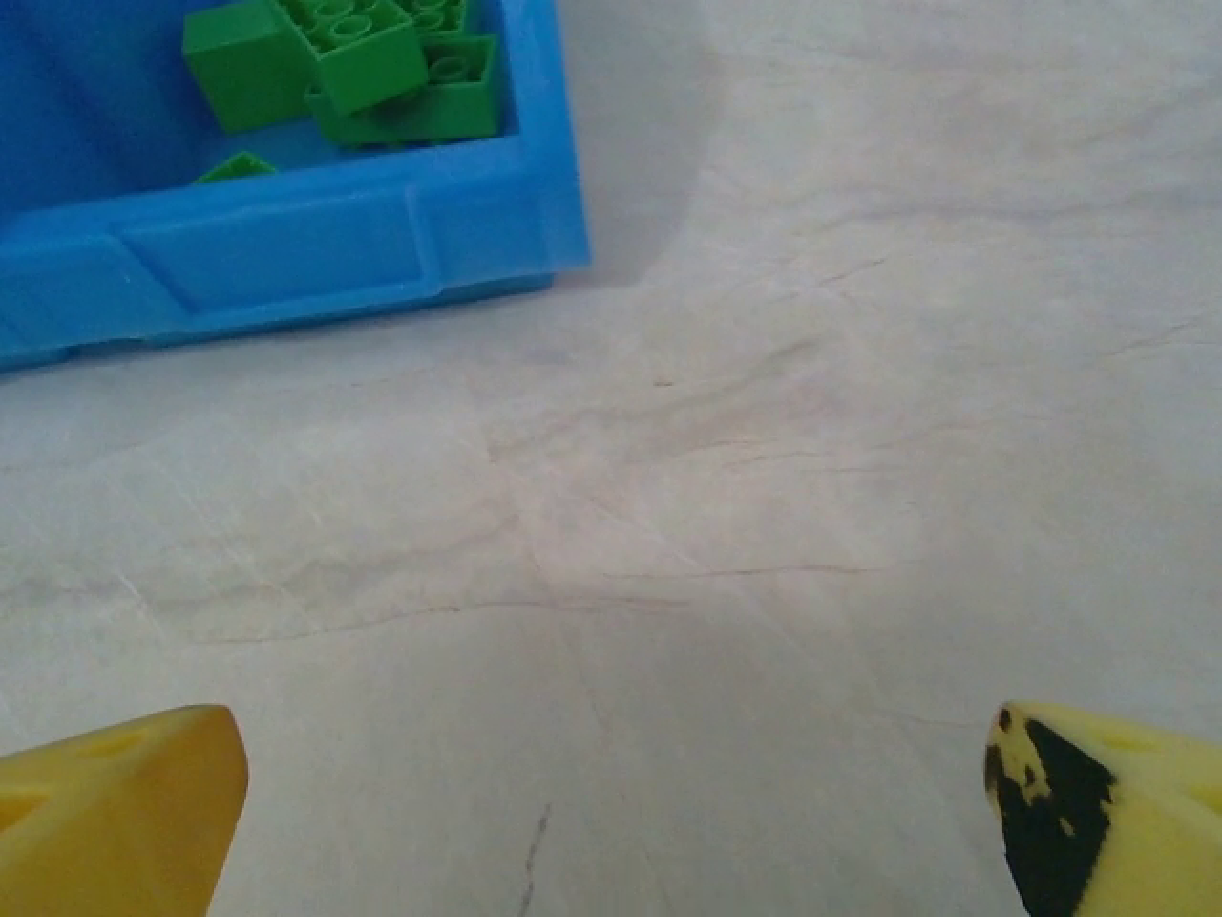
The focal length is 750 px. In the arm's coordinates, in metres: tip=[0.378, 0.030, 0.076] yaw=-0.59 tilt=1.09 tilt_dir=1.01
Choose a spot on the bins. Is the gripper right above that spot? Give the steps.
Bins: pixel (287, 249)
Where the gripper would land: (637, 836)
Error right in the image: about -0.078 m
Error up in the image: about 0.122 m
Image right, in the arm's axes = (cos(yaw), sin(yaw)) = (cos(-0.59), sin(-0.59)) = (0.831, -0.556)
Image up, in the arm's axes = (-sin(yaw), cos(yaw)) = (0.556, 0.831)
Move = error right * image right + error up * image up = -0.078 * (0.831, -0.556) + 0.122 * (0.556, 0.831) = (0.003, 0.145) m
Goal = tip + move = (0.378, 0.030) + (0.003, 0.145) = (0.381, 0.175) m
Length of the move = sqrt(0.003^2 + 0.145^2) = 0.145 m
Lined up (within 0.02 m)? 0.145 >= 0.02, so no
